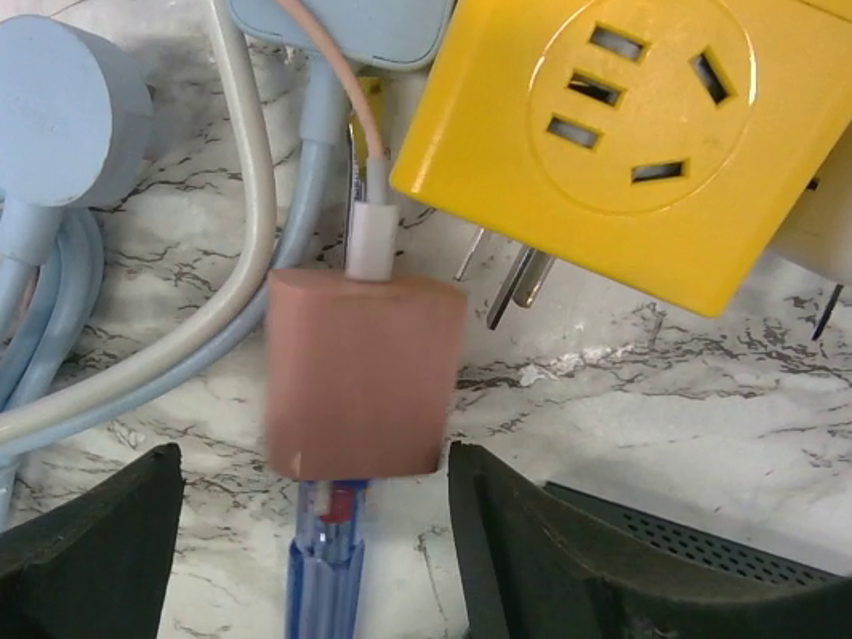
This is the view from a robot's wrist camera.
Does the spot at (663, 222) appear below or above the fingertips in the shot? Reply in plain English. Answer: The spot at (663, 222) appears above the fingertips in the shot.
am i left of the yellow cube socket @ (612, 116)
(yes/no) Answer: yes
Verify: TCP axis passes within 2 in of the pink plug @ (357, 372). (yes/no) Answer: yes
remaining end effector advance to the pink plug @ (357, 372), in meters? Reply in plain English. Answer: To be level with the pink plug @ (357, 372), the gripper must still advance 0.007 m.
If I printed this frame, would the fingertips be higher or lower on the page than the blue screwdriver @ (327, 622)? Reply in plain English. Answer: In the frame, the fingertips appear higher than the blue screwdriver @ (327, 622).
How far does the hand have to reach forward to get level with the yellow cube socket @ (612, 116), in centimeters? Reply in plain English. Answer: The gripper's remaining advance to be level with the yellow cube socket @ (612, 116) is 0.5 cm.
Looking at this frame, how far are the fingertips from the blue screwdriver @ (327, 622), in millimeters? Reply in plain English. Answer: The blue screwdriver @ (327, 622) is located 59 mm from the end effector's fingertips.
